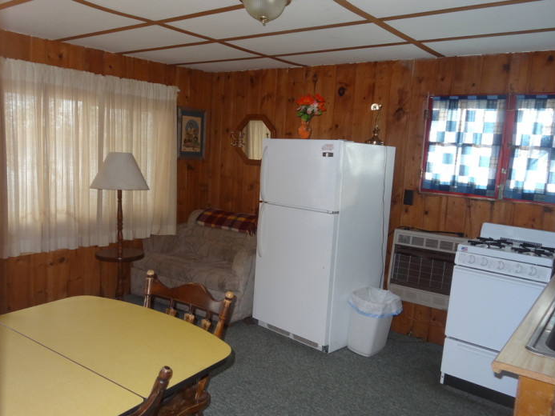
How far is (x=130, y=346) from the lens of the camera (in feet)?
5.75

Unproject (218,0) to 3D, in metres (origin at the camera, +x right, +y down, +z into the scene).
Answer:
(-0.32, -1.13, 2.49)

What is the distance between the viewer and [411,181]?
3888mm

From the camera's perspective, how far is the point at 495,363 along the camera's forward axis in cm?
151

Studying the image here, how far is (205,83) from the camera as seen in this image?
504cm

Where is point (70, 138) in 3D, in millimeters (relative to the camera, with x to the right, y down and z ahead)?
(-1730, -584, 3780)

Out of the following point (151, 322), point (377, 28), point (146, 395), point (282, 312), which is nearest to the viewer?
point (146, 395)

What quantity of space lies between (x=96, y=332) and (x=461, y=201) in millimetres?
2894

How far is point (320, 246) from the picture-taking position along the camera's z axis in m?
3.45

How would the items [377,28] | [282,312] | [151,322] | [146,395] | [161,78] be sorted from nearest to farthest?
[146,395] < [151,322] < [377,28] < [282,312] < [161,78]

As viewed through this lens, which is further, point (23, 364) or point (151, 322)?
point (151, 322)

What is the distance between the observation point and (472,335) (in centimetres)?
299

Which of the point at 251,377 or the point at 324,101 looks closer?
the point at 251,377

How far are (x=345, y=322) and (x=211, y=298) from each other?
183 centimetres

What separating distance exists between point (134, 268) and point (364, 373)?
2368 millimetres

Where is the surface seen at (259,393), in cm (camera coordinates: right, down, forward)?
(-11, 116, 287)

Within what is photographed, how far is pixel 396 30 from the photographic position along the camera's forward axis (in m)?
2.97

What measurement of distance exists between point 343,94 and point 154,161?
1908 mm

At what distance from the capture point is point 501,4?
2.36m

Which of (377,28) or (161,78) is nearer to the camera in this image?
(377,28)

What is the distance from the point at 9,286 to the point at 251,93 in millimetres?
2889

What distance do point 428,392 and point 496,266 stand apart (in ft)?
3.08

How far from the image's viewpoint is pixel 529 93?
3352 millimetres
